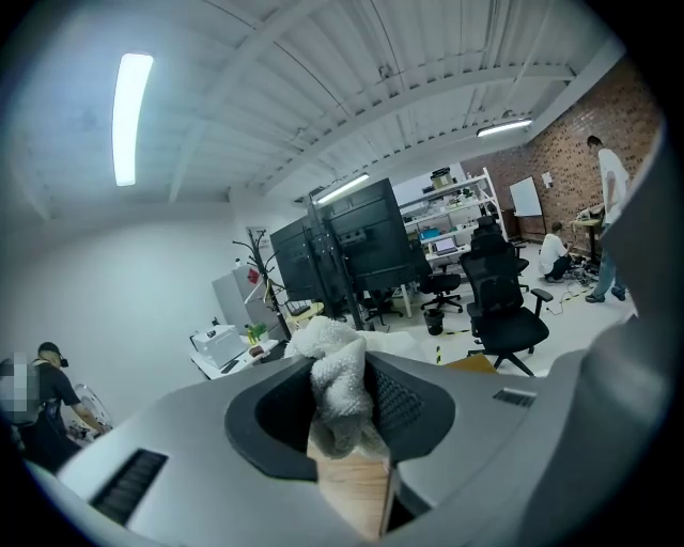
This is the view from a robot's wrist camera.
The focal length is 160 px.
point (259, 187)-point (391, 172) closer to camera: point (259, 187)
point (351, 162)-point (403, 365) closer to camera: point (403, 365)
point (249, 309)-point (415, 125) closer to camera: point (249, 309)
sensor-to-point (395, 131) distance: 2.11 m
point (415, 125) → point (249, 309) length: 3.62 m
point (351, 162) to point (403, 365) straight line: 3.53 m
